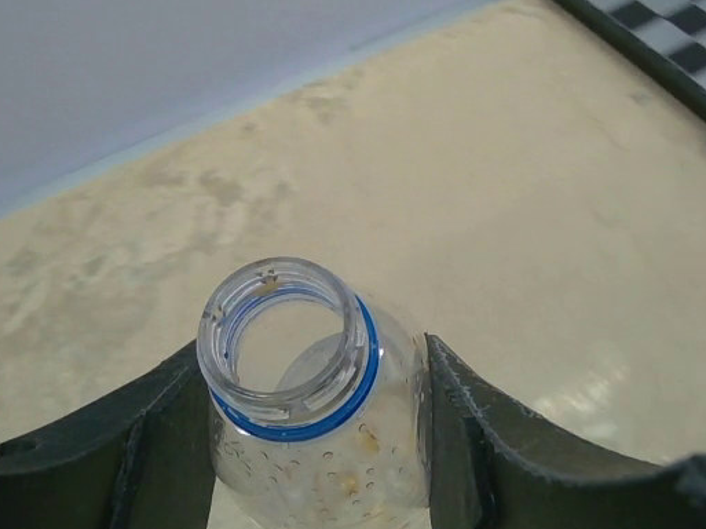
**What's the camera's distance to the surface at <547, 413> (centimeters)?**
The camera is 35.6 centimeters from the surface at <547, 413>.

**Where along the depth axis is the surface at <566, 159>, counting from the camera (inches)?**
17.7 inches or so.

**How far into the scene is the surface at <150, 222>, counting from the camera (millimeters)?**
Roughly 460 millimeters.

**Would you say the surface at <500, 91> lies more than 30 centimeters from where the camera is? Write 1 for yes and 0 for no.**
1

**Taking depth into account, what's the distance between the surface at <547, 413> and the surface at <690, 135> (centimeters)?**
Roughly 27.7 centimeters in a straight line.

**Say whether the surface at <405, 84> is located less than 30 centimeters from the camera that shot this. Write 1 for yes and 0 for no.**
0

